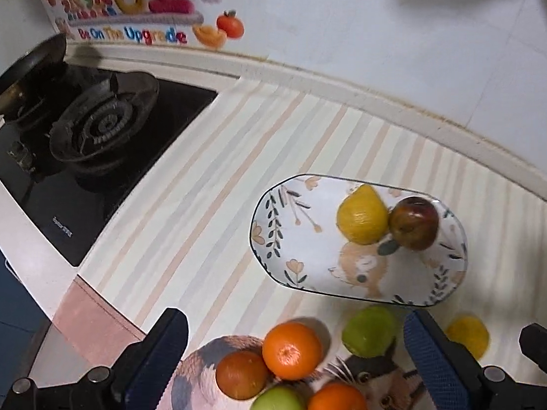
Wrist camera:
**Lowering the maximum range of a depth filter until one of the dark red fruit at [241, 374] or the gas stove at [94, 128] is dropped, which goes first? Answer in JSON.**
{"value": "the gas stove"}

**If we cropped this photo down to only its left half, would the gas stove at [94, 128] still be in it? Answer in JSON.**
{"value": "yes"}

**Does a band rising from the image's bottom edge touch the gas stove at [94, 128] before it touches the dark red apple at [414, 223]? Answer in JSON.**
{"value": "no"}

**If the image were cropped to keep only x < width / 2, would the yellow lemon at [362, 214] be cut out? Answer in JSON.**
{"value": "yes"}

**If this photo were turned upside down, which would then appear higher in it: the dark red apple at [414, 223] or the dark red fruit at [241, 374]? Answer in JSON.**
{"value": "the dark red fruit"}

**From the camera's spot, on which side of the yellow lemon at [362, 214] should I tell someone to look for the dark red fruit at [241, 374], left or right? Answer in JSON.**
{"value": "left"}

